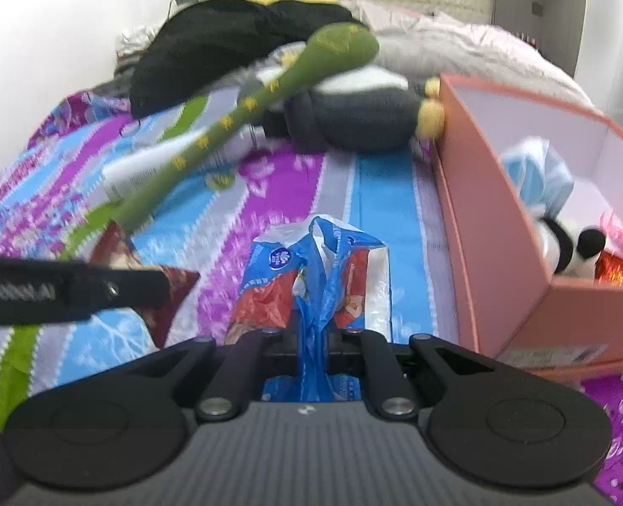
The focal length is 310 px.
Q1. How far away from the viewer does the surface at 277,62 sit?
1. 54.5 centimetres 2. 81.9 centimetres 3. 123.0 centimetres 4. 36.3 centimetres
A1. 1

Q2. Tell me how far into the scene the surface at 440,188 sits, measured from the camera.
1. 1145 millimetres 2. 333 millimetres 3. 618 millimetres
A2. 2

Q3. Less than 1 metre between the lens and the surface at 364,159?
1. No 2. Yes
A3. 2

